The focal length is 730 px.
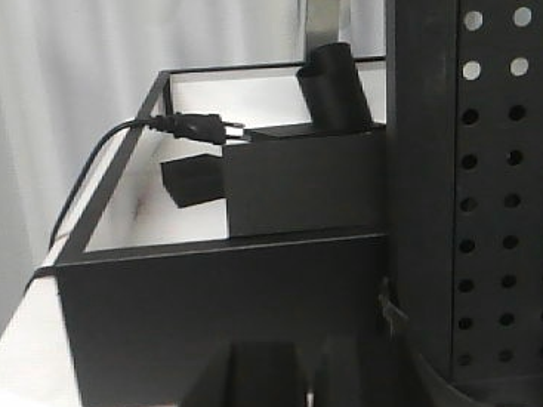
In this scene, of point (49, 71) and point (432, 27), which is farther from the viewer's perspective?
point (49, 71)

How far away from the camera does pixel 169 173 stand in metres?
0.49

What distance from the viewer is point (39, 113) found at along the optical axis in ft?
3.18

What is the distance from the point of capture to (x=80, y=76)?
3.234 feet

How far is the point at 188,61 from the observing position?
38.90 inches

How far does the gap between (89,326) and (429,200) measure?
149 mm

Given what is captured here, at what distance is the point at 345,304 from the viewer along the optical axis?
30.3 cm

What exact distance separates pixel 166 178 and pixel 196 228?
0.163 feet

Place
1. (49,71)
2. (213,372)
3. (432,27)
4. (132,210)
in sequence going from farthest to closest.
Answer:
1. (49,71)
2. (132,210)
3. (432,27)
4. (213,372)

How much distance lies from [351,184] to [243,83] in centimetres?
40.6

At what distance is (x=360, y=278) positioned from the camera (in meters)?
0.30

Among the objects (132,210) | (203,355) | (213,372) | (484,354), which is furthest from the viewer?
(132,210)

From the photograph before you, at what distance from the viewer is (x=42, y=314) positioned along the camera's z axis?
408mm

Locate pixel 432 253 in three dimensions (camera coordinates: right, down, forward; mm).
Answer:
(58, 18, 261)

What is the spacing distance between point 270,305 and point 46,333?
0.15m

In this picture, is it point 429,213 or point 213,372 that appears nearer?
point 213,372

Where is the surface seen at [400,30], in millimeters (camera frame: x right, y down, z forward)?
(41, -55, 231)

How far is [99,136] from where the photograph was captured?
1.02m

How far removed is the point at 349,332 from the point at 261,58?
28.30 inches

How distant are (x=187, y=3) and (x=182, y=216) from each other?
545 millimetres

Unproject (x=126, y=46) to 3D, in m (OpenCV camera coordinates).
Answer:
(-0.192, -0.207, 0.979)

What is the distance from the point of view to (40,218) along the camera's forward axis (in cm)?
103.8
